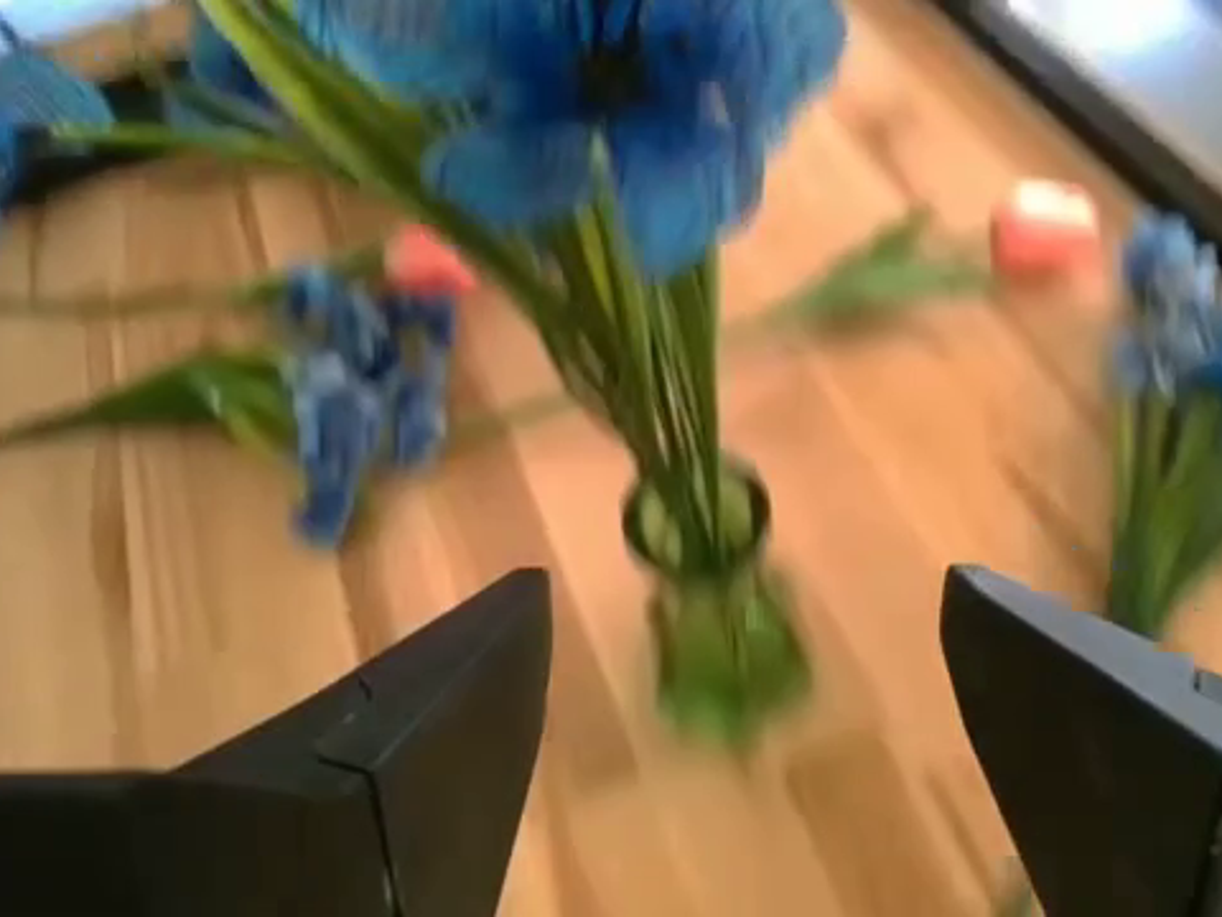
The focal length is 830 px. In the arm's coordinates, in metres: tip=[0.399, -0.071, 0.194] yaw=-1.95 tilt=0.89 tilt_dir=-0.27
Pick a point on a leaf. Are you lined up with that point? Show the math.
Leaf: pixel (220, 390)
Going straight down, the gripper lands at: (793, 808)
Offset right in the picture ≈ -0.242 m
Offset up in the picture ≈ 0.169 m
Picture right, in the arm's axes = (cos(yaw), sin(yaw)) = (cos(-1.95), sin(-1.95)) = (-0.370, -0.929)
Picture up, in the arm's axes = (-sin(yaw), cos(yaw)) = (0.929, -0.370)
Move = offset right × picture right + offset up × picture up = -0.242 × (-0.370, -0.929) + 0.169 × (0.929, -0.370) = (0.247, 0.162) m
New position = tip + move = (0.399, -0.071) + (0.247, 0.162) = (0.646, 0.091) m
Length of the move = √(0.247² + 0.162²) = 0.295 m
Lined up (within 0.02 m)? 0.295 ≥ 0.02, so no
